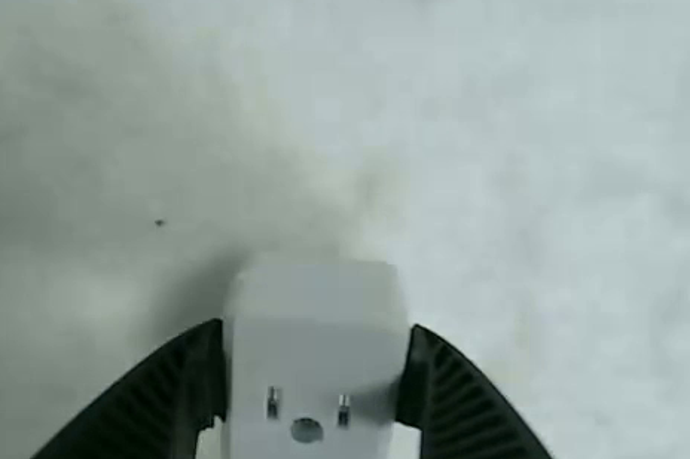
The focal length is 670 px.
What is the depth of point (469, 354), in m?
0.16
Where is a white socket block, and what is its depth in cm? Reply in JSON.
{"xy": [310, 413], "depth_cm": 12.8}
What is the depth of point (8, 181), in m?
0.14
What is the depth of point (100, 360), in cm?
16.0
